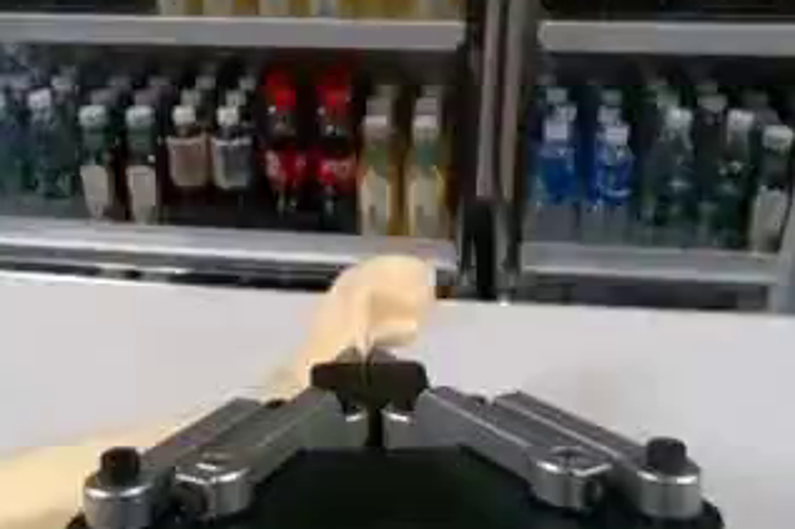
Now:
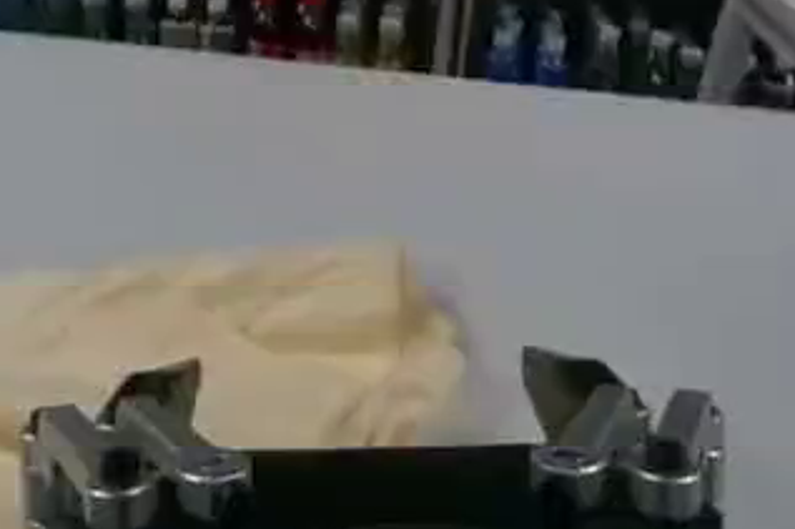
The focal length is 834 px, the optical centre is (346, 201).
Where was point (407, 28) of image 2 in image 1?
[443, 127]
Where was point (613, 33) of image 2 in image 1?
[683, 118]
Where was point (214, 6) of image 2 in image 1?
[225, 117]
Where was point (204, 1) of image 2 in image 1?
[214, 112]
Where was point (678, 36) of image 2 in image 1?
[759, 112]
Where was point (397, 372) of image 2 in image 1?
out of view
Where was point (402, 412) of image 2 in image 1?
out of view
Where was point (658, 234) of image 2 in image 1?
out of view
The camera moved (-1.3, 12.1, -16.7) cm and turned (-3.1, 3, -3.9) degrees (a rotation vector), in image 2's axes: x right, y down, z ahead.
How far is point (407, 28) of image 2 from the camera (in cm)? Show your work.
In image 1: (443, 127)
Lens distortion: small
With the camera's turn undone = (443, 127) rotated by (3.1, -3, 3.9) degrees = (406, 87)
Parallax in y = 87 − 28 = 59 px
Pixels from centre = 87 − 201 = -114 px
Depth = (focal length × move down − pixels from centre × move ahead) / parallax = (834 × 12.1 − (-114) × (-16.7)) / 59 = (10091.4 − 1903.8) / 59 = 8187.6 / 59 = 138.8 cm
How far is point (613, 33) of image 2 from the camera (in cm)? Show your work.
In image 1: (683, 118)
Lens distortion: small
With the camera's turn undone = (683, 118) rotated by (3.1, -3, 3.9) degrees = (641, 96)
Parallax in y = 96 − 33 = 63 px
Pixels from centre = 96 − 201 = -105 px
Depth = (focal length × move down − pixels from centre × move ahead) / parallax = (834 × 12.1 − (-105) × (-16.7)) / 63 = (10091.4 − 1753.5) / 63 = 8337.9 / 63 = 132.3 cm
